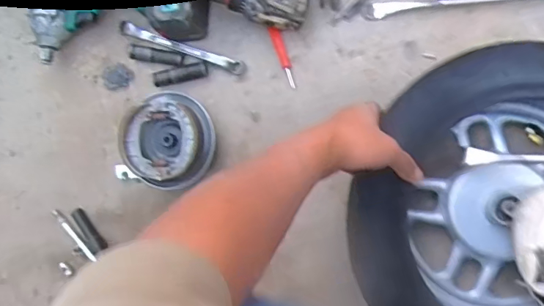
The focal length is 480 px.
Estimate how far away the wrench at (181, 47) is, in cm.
64.4
